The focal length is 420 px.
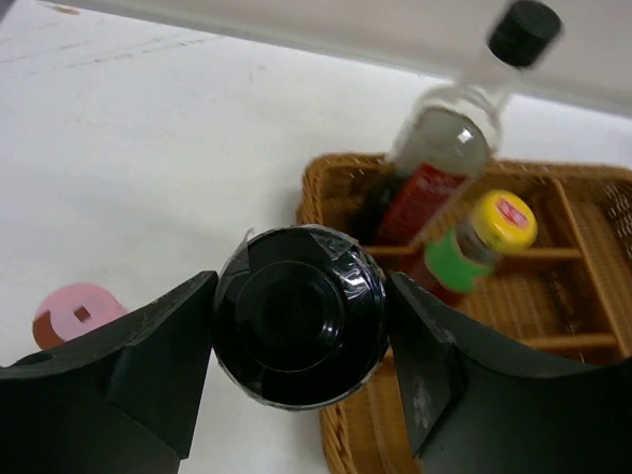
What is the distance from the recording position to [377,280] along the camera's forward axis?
0.131 meters

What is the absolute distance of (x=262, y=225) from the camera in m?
0.419

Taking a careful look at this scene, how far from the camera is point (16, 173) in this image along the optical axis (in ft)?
1.300

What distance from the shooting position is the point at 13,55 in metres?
0.461

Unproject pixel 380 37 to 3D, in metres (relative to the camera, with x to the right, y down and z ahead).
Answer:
(0.088, -0.273, 0.569)

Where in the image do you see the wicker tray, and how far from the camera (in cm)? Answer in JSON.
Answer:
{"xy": [581, 295], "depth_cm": 40.2}

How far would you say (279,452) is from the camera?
0.330 meters

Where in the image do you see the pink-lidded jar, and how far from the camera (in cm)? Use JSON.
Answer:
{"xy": [79, 310], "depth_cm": 25.0}

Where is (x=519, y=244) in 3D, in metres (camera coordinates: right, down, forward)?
(0.109, 0.004, 0.223)

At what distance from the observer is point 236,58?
0.521 metres

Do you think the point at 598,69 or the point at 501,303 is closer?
the point at 501,303

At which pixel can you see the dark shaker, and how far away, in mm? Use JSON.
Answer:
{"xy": [299, 316], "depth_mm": 123}

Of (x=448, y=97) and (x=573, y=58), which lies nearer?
(x=448, y=97)

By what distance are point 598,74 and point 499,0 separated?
205mm

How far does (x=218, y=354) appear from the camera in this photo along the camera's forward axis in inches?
5.07

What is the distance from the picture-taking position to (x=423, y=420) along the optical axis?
0.101 metres

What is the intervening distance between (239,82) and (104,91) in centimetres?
15.0

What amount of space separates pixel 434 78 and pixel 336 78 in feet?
0.472

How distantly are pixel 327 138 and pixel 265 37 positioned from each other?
0.617ft

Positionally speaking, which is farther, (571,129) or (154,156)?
(571,129)
